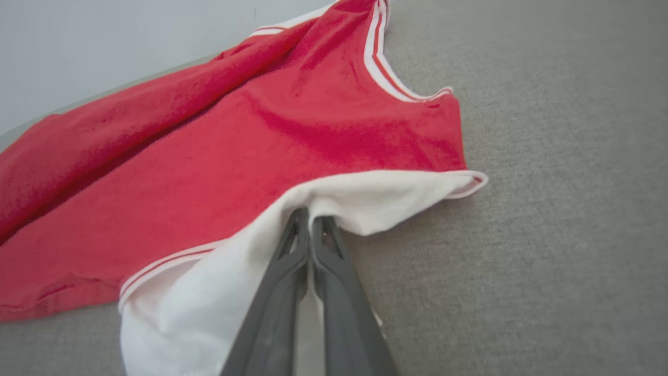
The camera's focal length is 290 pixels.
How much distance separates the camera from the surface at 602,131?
13.9 centimeters
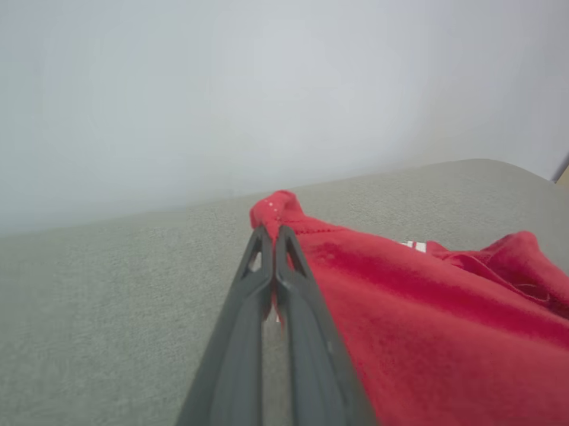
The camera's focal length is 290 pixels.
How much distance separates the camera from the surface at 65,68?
33.1 centimeters
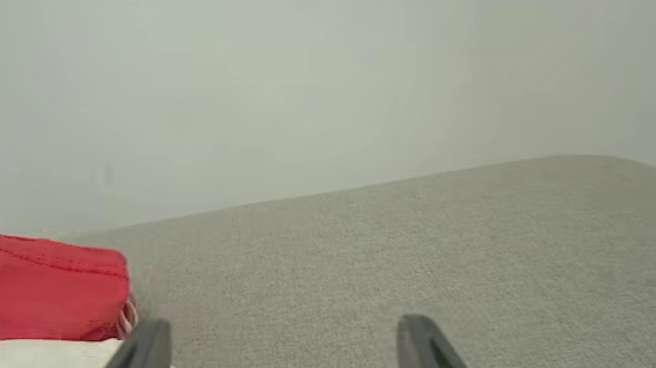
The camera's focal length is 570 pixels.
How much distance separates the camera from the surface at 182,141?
65.0 centimeters
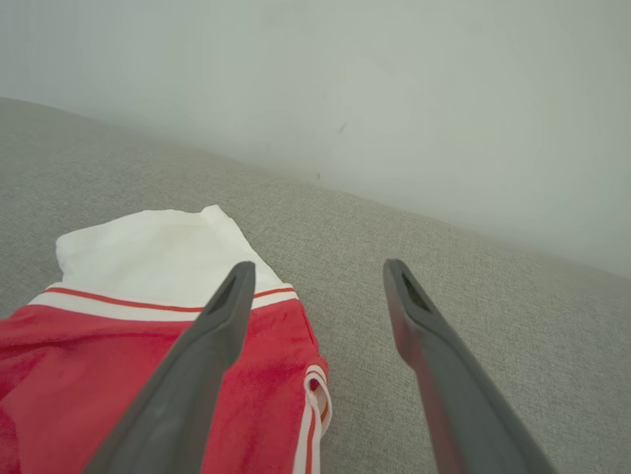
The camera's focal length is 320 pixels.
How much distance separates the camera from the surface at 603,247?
41.7 centimeters
